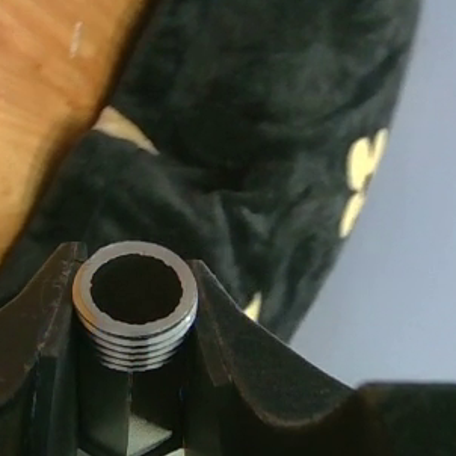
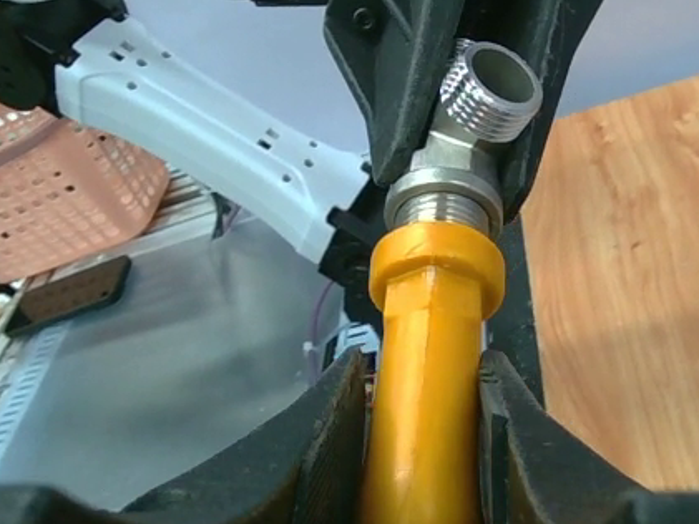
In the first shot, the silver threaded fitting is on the left.
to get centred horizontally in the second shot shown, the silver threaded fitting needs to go left.
